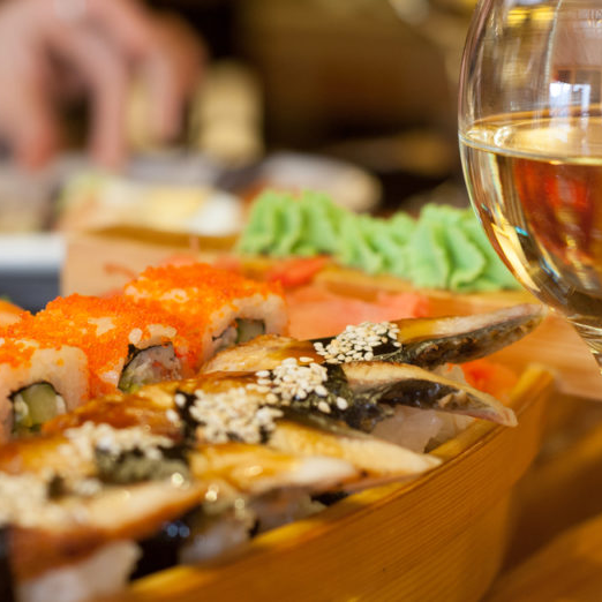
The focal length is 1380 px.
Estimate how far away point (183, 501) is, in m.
0.25
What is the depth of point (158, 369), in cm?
31.7
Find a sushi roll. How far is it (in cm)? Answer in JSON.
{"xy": [117, 339], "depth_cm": 31.0}
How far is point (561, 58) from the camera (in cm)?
27.9
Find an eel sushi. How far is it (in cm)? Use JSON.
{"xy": [393, 341], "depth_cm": 30.5}
